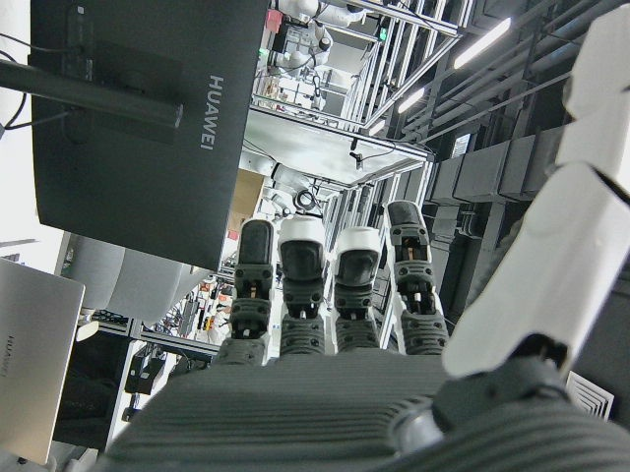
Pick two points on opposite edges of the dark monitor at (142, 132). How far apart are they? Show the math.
Physical size ≈ 32.2 cm
Edges: (33, 131), (242, 134)
Size in the image = √((242 - 33)² + (134 - 131)²) = 209 px
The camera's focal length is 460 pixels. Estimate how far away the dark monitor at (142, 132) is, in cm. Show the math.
Distance = focal length · physical size / size in the image = 460 · 32.2 / 209 = 70.9 cm
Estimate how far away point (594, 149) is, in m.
0.091
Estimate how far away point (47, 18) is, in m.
0.625
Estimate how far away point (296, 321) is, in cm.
20.1
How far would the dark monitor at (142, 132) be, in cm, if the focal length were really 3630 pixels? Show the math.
Distance = focal length · physical size / size in the image = 3630 · 32.2 / 209 = 559.3 cm
